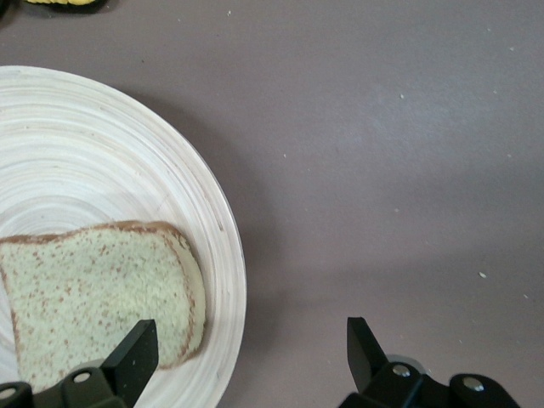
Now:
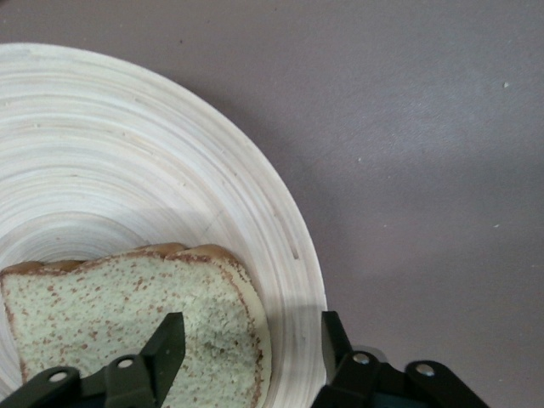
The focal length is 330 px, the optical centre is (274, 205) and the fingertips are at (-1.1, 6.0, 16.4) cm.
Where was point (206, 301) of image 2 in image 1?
[152, 262]
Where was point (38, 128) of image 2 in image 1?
[27, 129]
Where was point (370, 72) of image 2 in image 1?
[293, 85]
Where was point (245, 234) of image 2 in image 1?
[185, 212]
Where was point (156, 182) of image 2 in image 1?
[119, 172]
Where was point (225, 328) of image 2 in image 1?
[167, 283]
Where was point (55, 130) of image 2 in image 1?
[40, 131]
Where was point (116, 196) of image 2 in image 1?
[88, 183]
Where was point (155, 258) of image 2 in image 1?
[115, 230]
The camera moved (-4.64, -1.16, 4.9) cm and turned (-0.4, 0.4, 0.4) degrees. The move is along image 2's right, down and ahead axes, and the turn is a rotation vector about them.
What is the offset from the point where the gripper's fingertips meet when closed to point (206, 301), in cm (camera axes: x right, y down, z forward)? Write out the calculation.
Match in image 1: (152, 262)
Lens distortion: small
With the camera's turn undone = (152, 262) rotated by (0.4, -0.4, -0.4) degrees = (150, 261)
Shift in x = 150 - 206 = -56 px
Pixels from centre = 150 - 274 = -124 px
Depth = (focal length * move right - pixels from centre * move ahead) / shift = (330 * (-4.64) - (-124) * 4.9) / (-56) = (-1531.2 - (-607.6)) / (-56) = -923.6 / (-56) = 16.5 cm
Right of the camera = (x - centre x) * depth / focal length = (206 - 274) * 16.5 / 330 = -3.4 cm
Down from the camera = (y - centre y) * depth / focal length = (301 - 205) * 16.5 / 330 = 4.8 cm
Offset = (right, down, depth) - fingertips = (-3.4, 4.8, 16.5) - (-1.1, 6.0, 16.4) = (-2.3, -1.2, 0.1) cm
Between the fingers? maybe
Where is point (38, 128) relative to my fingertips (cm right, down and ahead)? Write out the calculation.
Match in image 1: (27, 129)
Lens distortion: small, but the point shifts too little to triangulate reliably
Depth ≈ 17.3 cm
Right of the camera = (x - centre x) * depth / focal length = (38 - 274) * 17.3 / 330 = -12.4 cm
Down from the camera = (y - centre y) * depth / focal length = (128 - 205) * 17.3 / 330 = -4.0 cm
Offset = (right, down, depth) - fingertips = (-12.4, -4.0, 17.3) - (-1.1, 6.0, 16.4) = (-11.3, -10.0, 0.9) cm
Between the fingers? no
